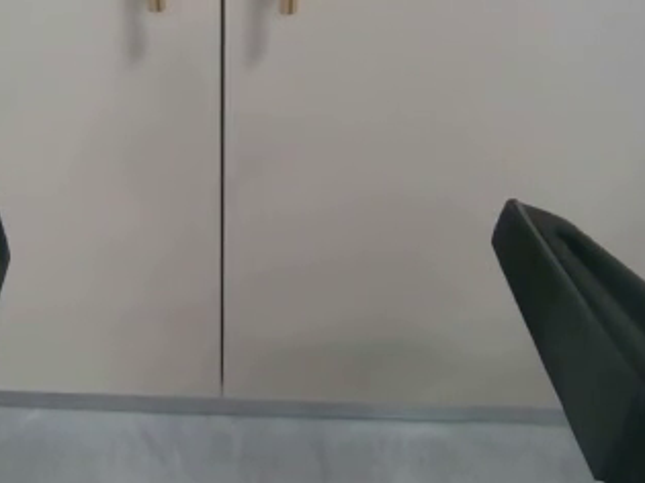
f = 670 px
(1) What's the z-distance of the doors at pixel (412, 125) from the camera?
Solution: 50.7 cm
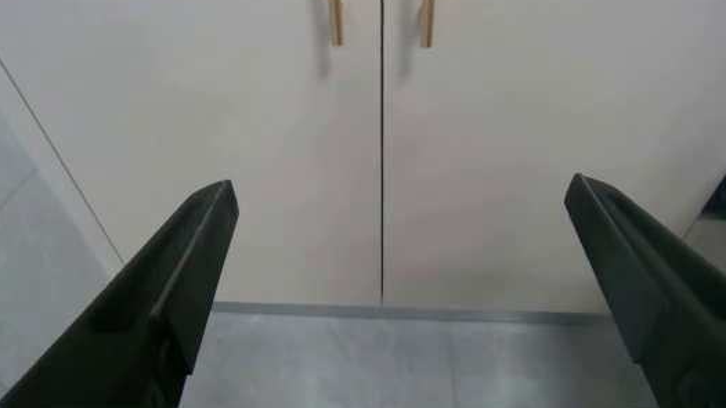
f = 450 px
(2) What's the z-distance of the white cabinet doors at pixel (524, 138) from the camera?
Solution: 49.9 cm
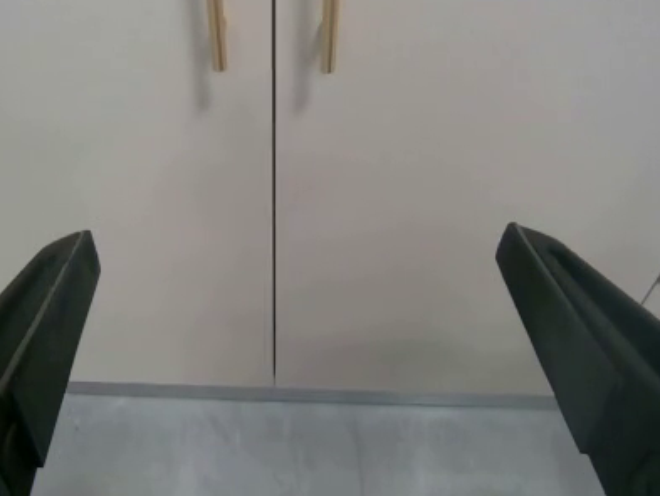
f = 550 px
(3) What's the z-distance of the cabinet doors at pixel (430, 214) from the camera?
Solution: 54.2 cm
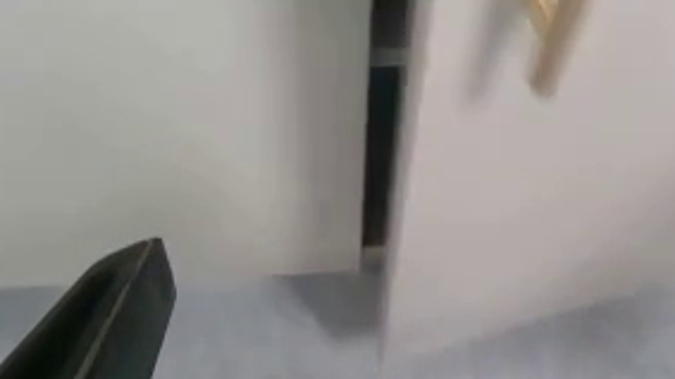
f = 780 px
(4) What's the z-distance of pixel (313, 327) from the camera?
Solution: 82.8 cm
